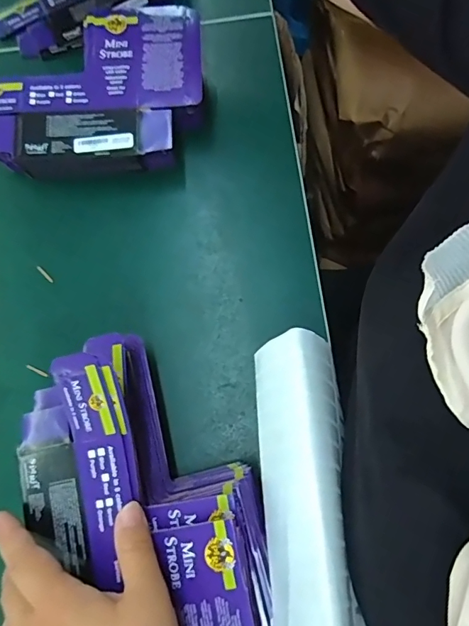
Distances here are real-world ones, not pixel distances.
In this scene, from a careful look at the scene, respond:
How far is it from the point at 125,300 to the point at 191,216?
0.098 m

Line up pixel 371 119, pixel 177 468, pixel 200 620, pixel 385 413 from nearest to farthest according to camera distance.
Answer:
pixel 385 413, pixel 200 620, pixel 177 468, pixel 371 119

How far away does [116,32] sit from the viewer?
1.346ft

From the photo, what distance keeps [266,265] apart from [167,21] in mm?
234

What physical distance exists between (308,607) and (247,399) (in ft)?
0.522

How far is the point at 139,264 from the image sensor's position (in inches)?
16.36

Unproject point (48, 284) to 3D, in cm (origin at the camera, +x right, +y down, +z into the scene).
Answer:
(-16.8, -2.6, 41.8)

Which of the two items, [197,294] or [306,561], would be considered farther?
[197,294]

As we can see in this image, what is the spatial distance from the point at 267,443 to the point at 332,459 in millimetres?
50

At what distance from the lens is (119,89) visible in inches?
15.85

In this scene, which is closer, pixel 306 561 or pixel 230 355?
pixel 306 561

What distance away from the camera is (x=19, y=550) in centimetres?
27.0

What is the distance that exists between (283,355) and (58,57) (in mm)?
384

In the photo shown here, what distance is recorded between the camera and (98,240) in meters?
0.422

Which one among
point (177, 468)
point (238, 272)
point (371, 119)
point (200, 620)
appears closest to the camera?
point (200, 620)

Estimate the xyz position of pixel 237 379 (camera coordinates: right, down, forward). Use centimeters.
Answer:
(0.3, 5.7, 38.9)

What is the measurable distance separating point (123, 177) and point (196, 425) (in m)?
0.236

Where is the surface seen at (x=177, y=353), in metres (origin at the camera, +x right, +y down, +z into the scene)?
(-0.049, 0.035, 0.395)

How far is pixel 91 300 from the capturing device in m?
0.411

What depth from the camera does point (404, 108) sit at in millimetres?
441

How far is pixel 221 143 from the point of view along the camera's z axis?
17.20 inches

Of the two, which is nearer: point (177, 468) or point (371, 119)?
point (177, 468)

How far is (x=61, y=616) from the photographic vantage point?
0.241 meters
